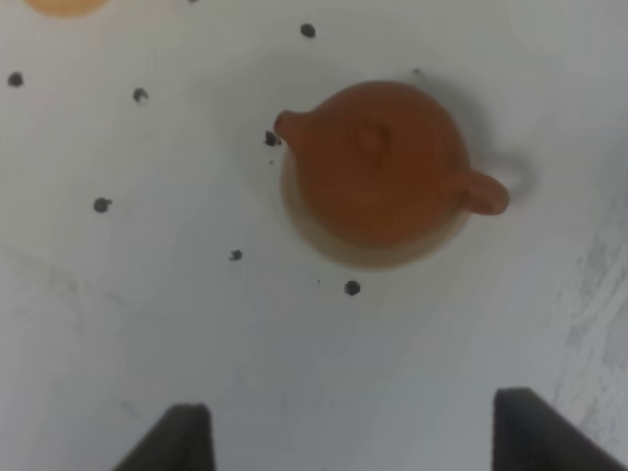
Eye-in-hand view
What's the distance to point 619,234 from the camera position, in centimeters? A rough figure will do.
40 cm

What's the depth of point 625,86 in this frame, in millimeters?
414 mm

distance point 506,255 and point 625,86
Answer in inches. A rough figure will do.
5 in

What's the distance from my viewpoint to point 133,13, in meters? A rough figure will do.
0.46 m

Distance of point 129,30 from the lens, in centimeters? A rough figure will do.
46 cm

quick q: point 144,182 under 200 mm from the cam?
no

